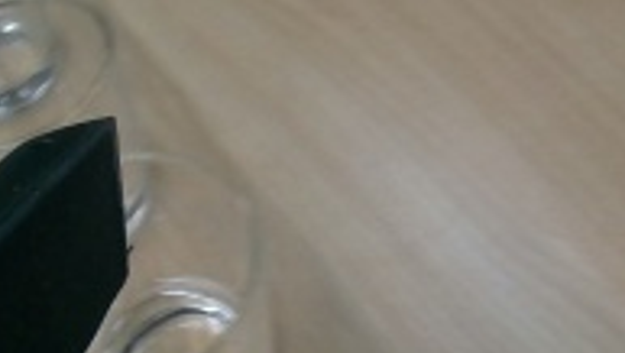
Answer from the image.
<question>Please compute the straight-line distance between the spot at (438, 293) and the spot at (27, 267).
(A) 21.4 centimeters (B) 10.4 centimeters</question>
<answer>(A) 21.4 centimeters</answer>
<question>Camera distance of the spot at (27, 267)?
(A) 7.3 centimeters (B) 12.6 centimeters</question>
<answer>(A) 7.3 centimeters</answer>
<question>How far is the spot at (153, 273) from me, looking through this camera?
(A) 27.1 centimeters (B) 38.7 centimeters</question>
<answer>(A) 27.1 centimeters</answer>
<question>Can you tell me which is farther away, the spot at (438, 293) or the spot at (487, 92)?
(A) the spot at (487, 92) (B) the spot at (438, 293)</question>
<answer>(A) the spot at (487, 92)</answer>
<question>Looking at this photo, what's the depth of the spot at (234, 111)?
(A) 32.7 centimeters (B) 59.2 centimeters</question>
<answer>(A) 32.7 centimeters</answer>
